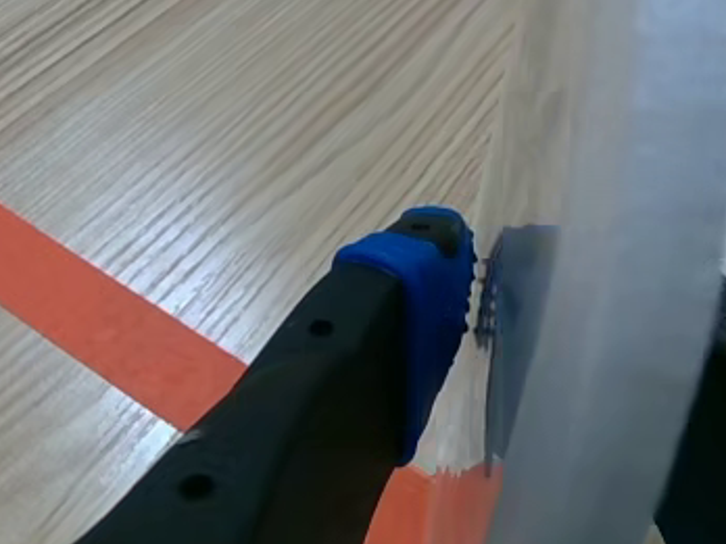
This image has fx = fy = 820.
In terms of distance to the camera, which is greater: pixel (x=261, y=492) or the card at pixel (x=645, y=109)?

It's pixel (x=261, y=492).

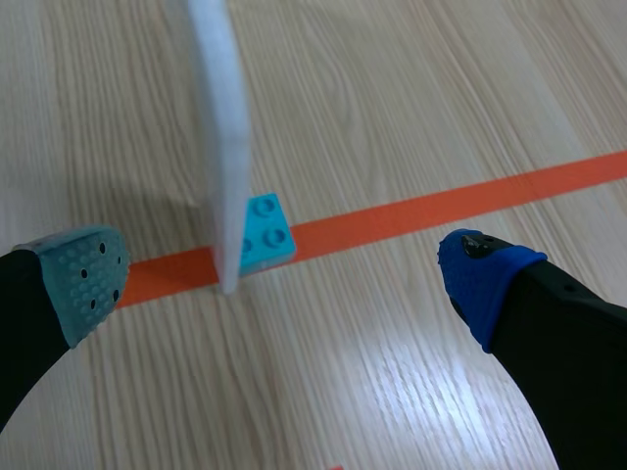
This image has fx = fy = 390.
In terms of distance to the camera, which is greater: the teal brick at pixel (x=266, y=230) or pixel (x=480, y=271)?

It's the teal brick at pixel (x=266, y=230).

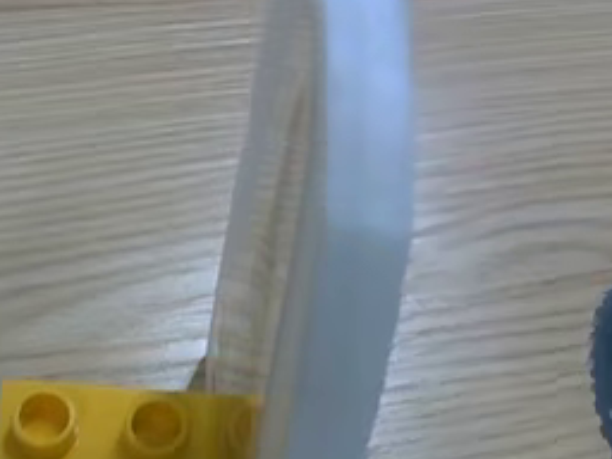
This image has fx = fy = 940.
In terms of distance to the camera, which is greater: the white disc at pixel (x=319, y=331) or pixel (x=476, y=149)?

It's pixel (x=476, y=149).

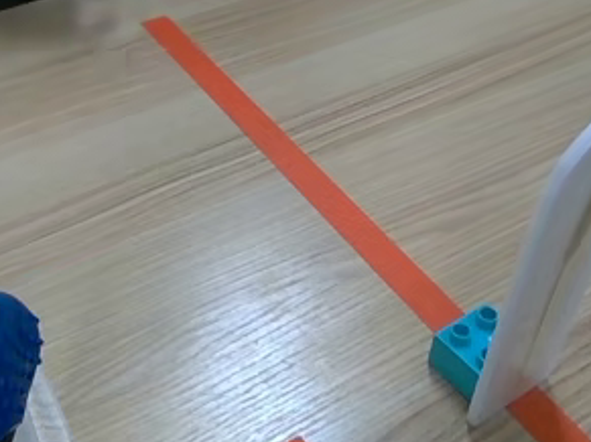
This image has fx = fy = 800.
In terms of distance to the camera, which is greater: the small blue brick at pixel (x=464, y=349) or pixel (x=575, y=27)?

It's pixel (x=575, y=27).

